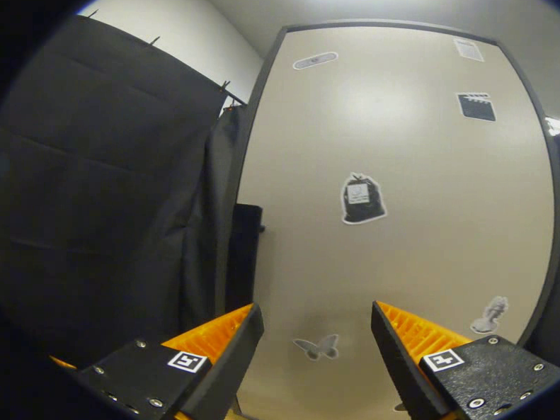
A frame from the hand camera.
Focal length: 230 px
For this image, determine the depth of the spot at (358, 83).
23 centimeters.
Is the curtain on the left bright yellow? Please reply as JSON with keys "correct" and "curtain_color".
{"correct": false, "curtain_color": "black"}
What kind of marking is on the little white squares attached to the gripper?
Black-and-white fiducial-style pattern
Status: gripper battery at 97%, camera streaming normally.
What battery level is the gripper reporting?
97%
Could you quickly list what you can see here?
Pale panel with stickers, black curtain, gripper fingers
Measure how far the point at (245, 256) and the door at (393, 226) are from each other.
15 centimeters.
which is nearer, the point at (245, 256) or the spot at (419, 327)
The spot at (419, 327).
Which one is farther, camera-wise: the door at (393, 226) or the spot at (372, 66)?
The spot at (372, 66).
